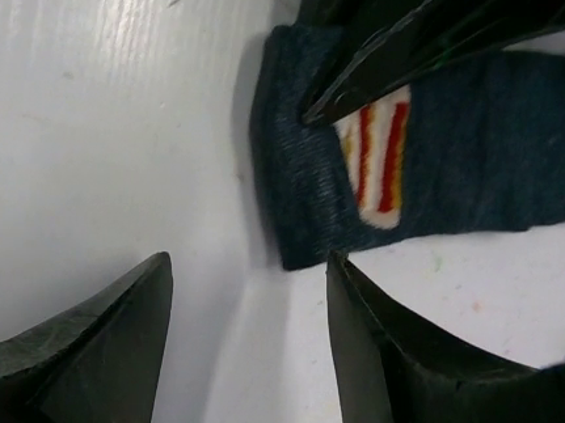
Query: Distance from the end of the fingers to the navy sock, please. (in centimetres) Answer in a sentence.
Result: That's about 12 cm.
